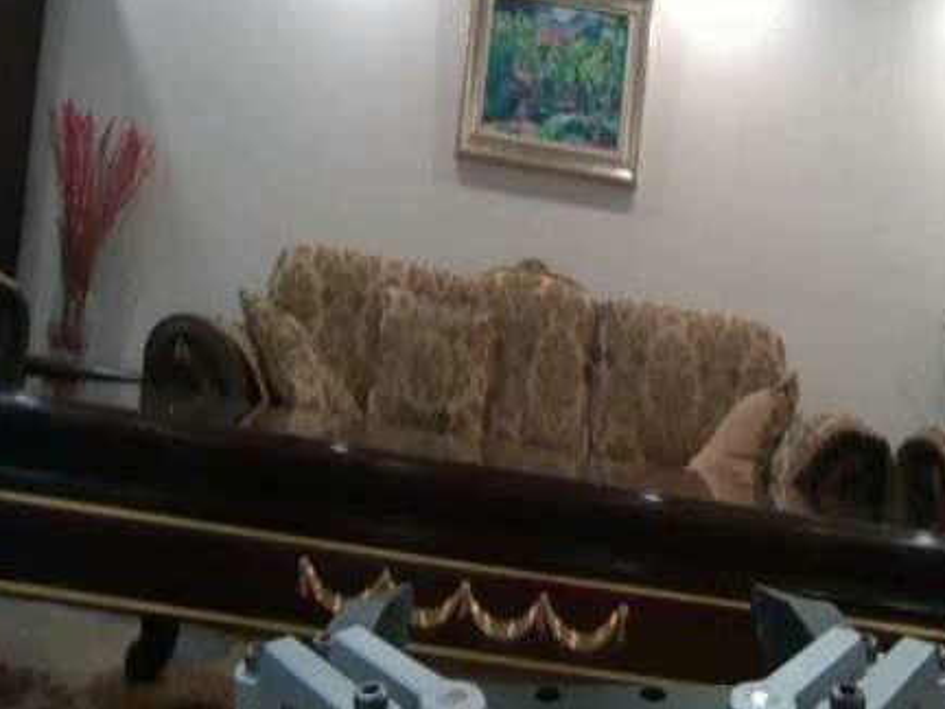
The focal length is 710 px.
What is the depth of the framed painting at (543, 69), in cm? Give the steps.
Actual size: about 78.3 cm
Edge pixels: (466, 62), (644, 80)
Size in the image = sqrt((644 - 466)^2 + (80 - 62)^2) = 179 px
Distance from the camera = focal length * actual size / size in the image = 710 * 78.3 / 179 = 310.6 cm
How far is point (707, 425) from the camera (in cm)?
269.4
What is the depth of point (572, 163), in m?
3.078
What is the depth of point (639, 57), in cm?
308.9
